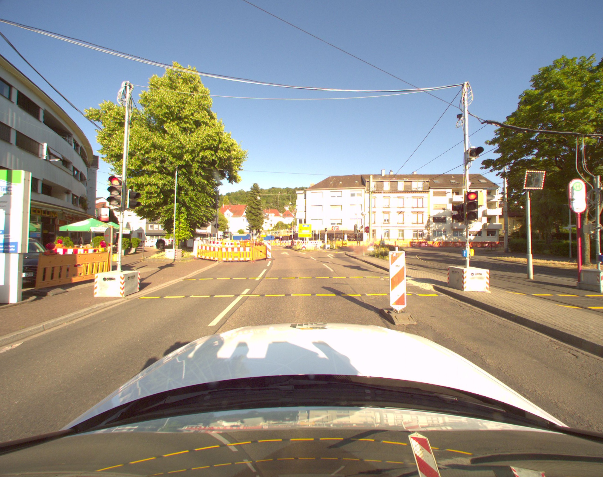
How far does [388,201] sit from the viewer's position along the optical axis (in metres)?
47.5

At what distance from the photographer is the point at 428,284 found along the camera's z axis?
7.22 m

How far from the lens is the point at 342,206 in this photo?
159 ft

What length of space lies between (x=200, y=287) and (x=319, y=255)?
547 inches

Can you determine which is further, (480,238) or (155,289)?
(480,238)

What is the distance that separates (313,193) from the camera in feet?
164

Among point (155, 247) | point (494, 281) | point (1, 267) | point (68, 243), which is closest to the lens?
point (1, 267)

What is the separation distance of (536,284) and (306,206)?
44.3m

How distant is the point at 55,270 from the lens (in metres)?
6.58

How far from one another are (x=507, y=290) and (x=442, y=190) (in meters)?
47.0

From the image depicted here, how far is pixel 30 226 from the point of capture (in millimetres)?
5380

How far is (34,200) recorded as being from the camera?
5.41 metres

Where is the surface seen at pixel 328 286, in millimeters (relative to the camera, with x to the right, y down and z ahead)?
(722, 1541, 7191)

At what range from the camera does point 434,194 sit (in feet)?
154

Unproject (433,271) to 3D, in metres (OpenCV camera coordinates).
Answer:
(6.35, 1.67, 11.21)

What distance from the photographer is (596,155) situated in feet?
38.1

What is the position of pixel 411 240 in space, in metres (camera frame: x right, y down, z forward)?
(21.90, 0.76, 46.88)

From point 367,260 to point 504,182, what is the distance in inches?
402

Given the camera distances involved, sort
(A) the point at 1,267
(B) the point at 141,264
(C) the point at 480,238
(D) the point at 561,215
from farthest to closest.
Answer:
(C) the point at 480,238 → (D) the point at 561,215 → (B) the point at 141,264 → (A) the point at 1,267

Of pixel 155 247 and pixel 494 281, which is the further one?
pixel 155 247

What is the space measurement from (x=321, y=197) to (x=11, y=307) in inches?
1848

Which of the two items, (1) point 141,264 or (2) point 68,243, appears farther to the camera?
(2) point 68,243

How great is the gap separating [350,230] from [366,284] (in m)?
40.0
